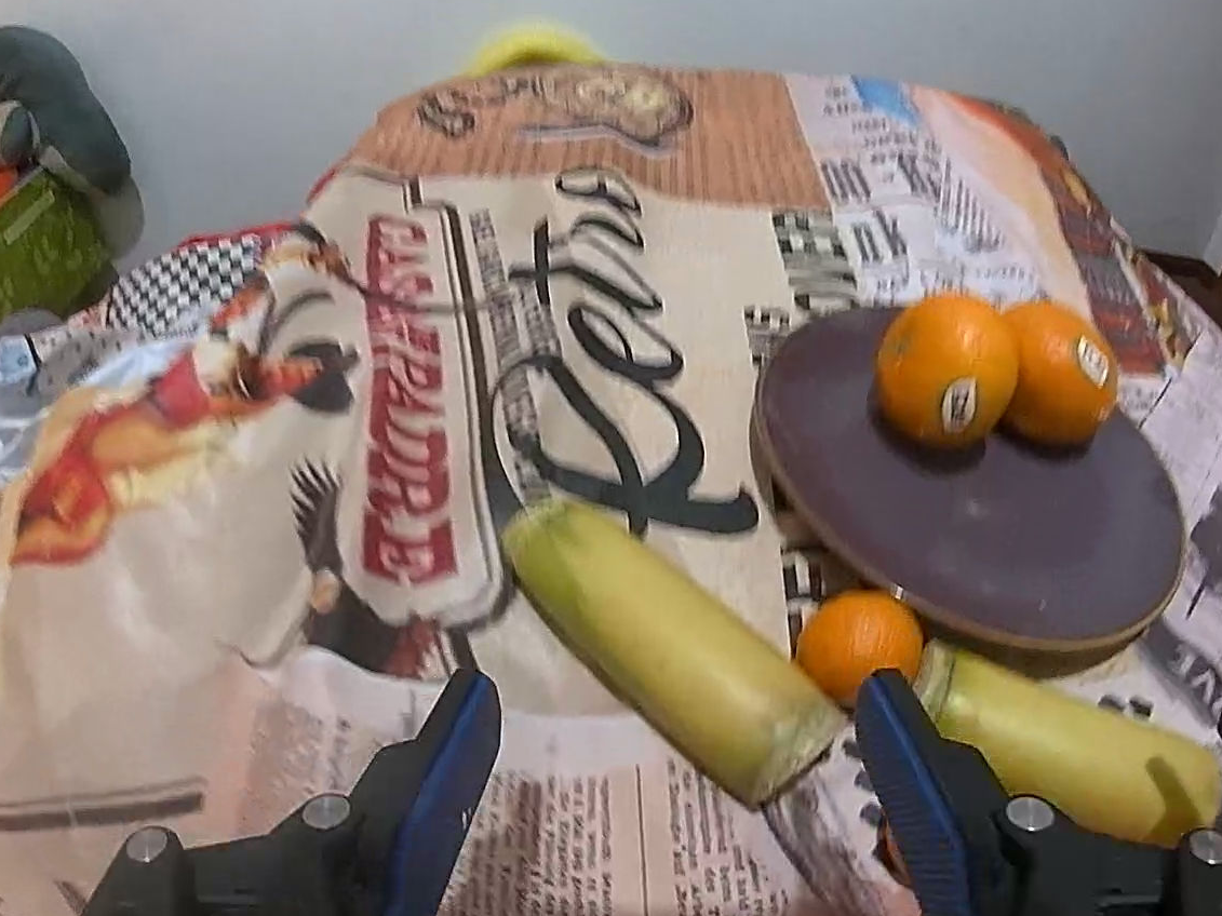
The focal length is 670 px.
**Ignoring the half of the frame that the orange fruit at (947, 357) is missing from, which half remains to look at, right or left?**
right

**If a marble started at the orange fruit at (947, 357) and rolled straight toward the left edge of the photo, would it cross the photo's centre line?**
yes

